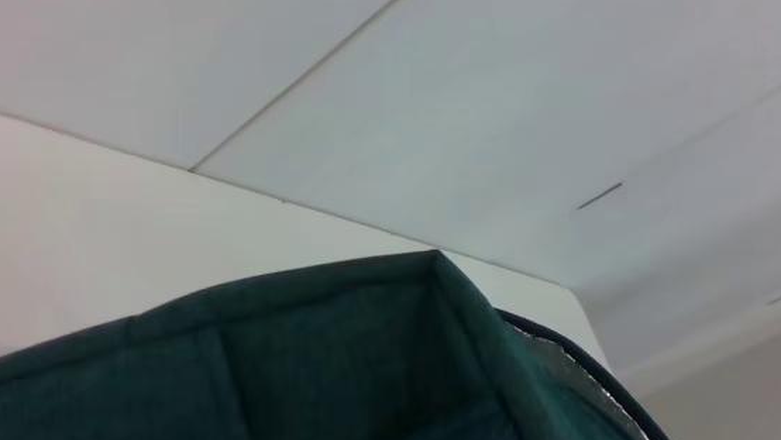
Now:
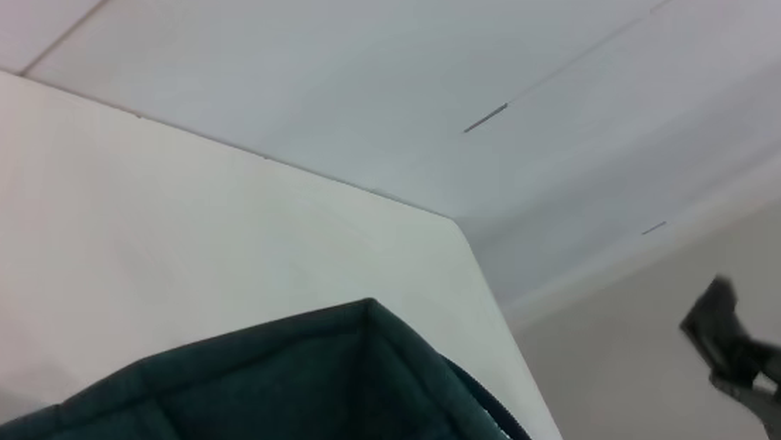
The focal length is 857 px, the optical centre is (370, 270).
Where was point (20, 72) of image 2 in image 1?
[190, 169]
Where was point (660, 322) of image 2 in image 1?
out of view
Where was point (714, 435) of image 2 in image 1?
out of view
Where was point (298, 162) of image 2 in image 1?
[420, 237]
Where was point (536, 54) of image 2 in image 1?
[648, 140]
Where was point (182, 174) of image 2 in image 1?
[319, 251]
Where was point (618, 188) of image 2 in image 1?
[738, 259]
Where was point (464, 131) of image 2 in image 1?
[578, 208]
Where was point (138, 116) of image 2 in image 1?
[284, 200]
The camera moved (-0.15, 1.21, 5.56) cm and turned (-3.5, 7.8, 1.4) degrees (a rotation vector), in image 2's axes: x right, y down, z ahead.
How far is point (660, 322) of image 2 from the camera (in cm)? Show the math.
Match in image 1: out of view, so can't triangulate
Estimated depth ≈ 149.0 cm
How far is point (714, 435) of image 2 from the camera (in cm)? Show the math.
Match in image 1: out of view, so can't triangulate
Estimated depth ≈ 145.9 cm
